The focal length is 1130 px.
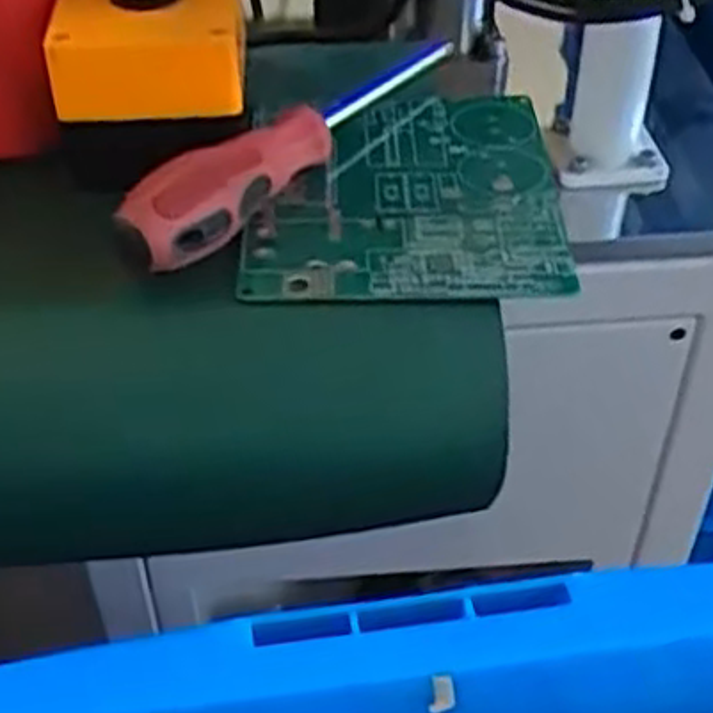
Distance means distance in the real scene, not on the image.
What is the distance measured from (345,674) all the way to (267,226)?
0.173 meters

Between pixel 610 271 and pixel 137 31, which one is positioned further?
pixel 610 271

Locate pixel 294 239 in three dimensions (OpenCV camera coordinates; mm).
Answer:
(-24, -44, 427)

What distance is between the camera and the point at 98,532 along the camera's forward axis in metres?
0.427

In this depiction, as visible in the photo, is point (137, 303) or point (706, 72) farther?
point (706, 72)

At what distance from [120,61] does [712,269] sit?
1.152 ft

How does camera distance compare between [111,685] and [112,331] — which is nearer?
[111,685]

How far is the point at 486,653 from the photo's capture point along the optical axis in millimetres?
365

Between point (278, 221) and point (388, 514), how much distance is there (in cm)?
12.1

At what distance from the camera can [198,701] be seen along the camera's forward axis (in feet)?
1.153

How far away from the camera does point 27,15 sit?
426 millimetres

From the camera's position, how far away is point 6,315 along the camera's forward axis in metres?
0.405

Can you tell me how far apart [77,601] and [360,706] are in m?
0.147

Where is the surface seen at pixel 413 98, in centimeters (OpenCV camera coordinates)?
(2.5, -11.6, 51.3)

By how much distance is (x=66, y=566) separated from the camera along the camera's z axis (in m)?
0.428

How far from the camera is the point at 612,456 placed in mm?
719

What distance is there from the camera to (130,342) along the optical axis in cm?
40.1

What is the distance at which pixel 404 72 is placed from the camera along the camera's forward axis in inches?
19.91

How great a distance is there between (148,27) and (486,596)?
244mm

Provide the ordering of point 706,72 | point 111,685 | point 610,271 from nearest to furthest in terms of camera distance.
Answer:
1. point 111,685
2. point 610,271
3. point 706,72

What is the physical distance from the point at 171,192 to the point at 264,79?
0.196m

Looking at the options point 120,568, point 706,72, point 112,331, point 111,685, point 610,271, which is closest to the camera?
point 111,685

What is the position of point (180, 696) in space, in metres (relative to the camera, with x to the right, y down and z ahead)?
(-0.056, 0.109, 0.354)
